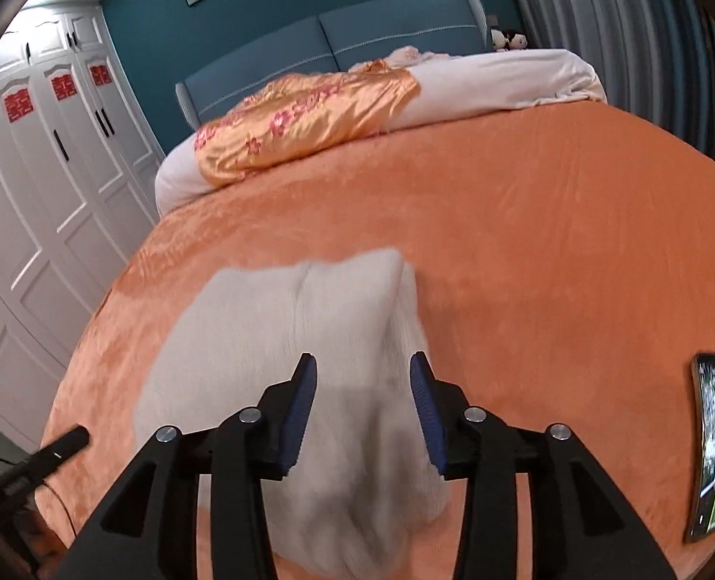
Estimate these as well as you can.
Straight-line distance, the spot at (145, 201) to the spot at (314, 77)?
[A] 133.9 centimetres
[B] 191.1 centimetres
[A]

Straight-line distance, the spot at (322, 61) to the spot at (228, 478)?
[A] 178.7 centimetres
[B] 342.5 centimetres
[A]

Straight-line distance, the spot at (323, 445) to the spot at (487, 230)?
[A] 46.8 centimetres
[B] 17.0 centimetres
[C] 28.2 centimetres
[C]

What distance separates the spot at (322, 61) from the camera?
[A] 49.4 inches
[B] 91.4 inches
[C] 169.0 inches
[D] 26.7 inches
[A]

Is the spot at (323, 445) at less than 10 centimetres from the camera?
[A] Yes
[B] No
[B]

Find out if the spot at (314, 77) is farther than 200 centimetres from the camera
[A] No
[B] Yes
[A]

